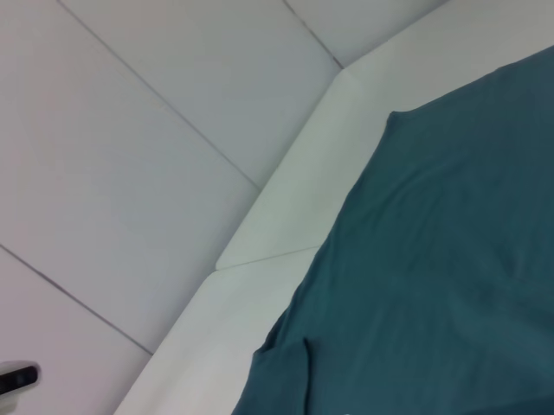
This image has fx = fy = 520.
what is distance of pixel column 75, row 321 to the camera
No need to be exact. 94 cm.
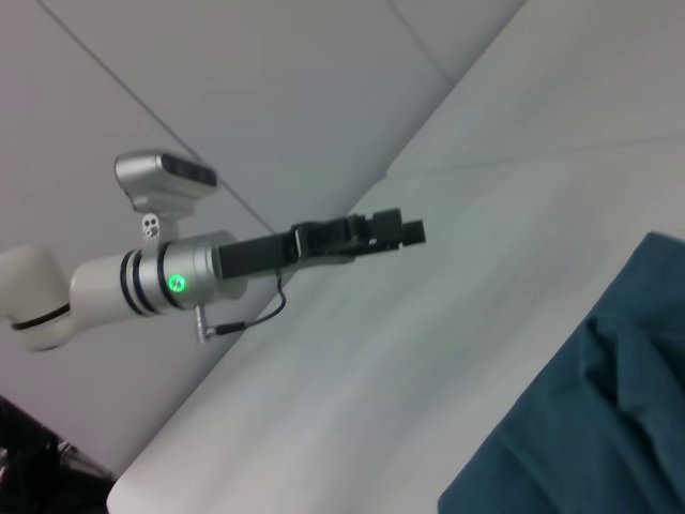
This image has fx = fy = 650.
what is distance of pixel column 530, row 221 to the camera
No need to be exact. 60 cm.
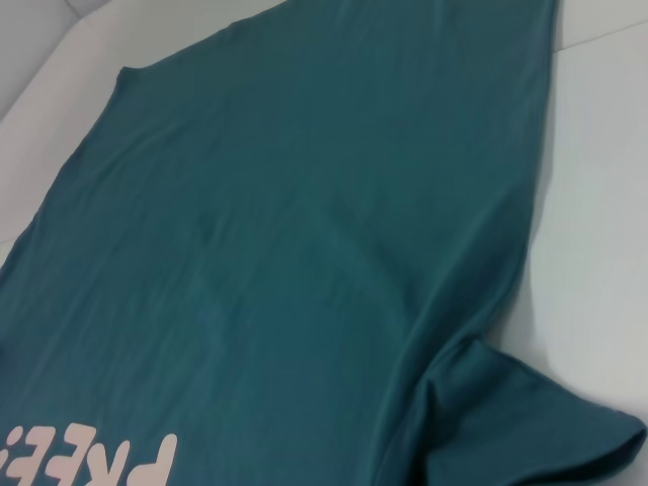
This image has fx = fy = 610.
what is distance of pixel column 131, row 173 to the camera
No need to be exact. 59 cm.
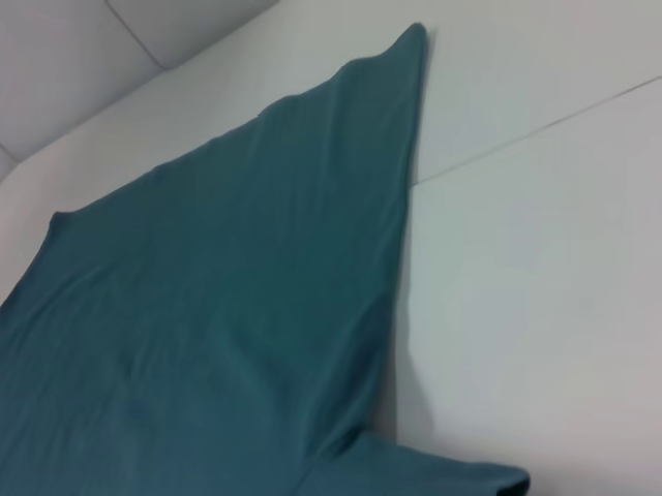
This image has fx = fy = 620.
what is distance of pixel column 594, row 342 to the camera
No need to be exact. 27 cm.
